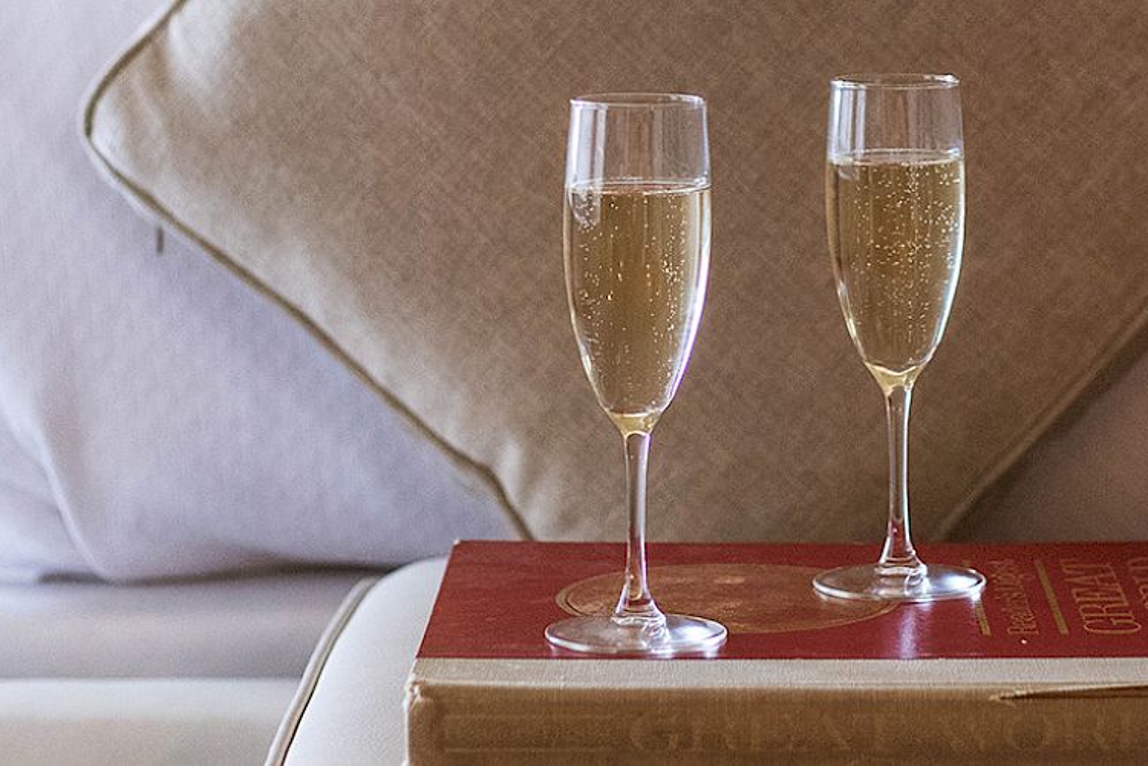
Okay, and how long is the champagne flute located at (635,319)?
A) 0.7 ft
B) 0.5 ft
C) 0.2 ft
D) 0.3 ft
A
